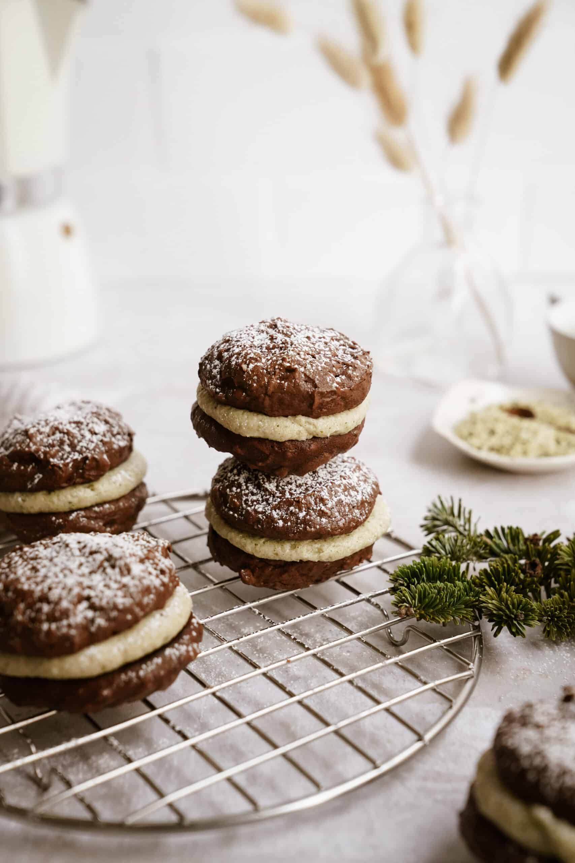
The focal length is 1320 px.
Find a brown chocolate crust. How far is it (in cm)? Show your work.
Pixel: (286, 369)
Edge pixels: (200, 366), (371, 375)
Apparent size = sqrt((371 - 200)^2 + (375 - 366)^2) = 171 px
Physical size ≈ 6.4 cm
Distance from the camera = focal length * physical size / apparent size = 1320 * 6.4 / 171 = 49.4 cm
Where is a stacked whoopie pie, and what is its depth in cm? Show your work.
Pixel: (287, 455)
Edge pixels: (277, 318), (300, 587)
Apparent size = sqrt((300 - 277)^2 + (587 - 318)^2) = 270 px
Physical size ≈ 10.4 cm
Distance from the camera = focal length * physical size / apparent size = 1320 * 10.4 / 270 = 50.8 cm
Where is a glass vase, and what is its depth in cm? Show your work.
Pixel: (443, 306)
Edge pixels: (435, 384), (457, 205)
Apparent size = sqrt((457 - 435)^2 + (384 - 205)^2) = 180 px
Physical size ≈ 10.4 cm
Distance from the camera = focal length * physical size / apparent size = 1320 * 10.4 / 180 = 76.3 cm
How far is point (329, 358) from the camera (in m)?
0.500
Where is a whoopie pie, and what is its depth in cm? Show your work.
Pixel: (294, 522)
Edge pixels: (210, 529), (389, 513)
Apparent size = sqrt((389 - 210)^2 + (529 - 513)^2) = 180 px
Physical size ≈ 7.0 cm
Distance from the camera = focal length * physical size / apparent size = 1320 * 7.0 / 180 = 51.3 cm
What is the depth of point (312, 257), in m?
0.986
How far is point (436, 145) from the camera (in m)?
0.930
